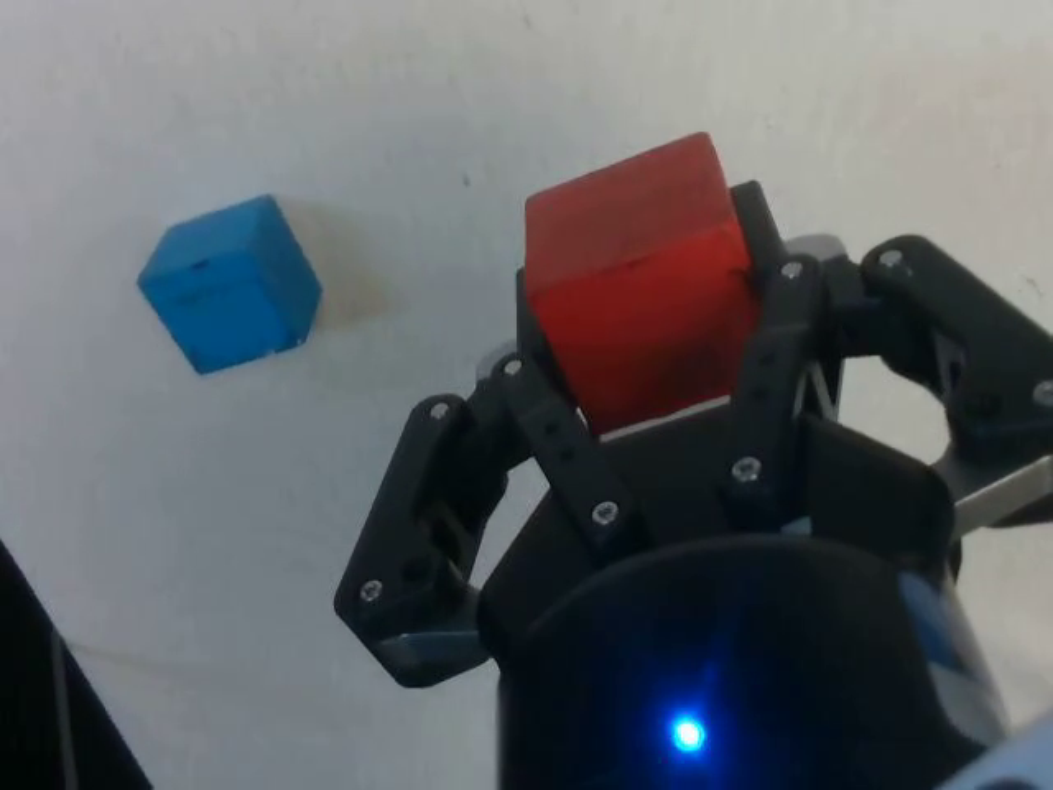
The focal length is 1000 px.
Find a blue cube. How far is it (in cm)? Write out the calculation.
Location: (229, 285)
Opposite edges: (163, 325), (302, 249)
Apparent size = sqrt((302 - 163)^2 + (325 - 249)^2) = 158 px
Physical size: about 6.8 cm
Depth = focal length * physical size / apparent size = 1000 * 6.8 / 158 = 43.0 cm
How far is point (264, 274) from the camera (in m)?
0.401
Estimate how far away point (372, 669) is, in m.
0.611
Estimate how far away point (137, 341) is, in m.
0.477
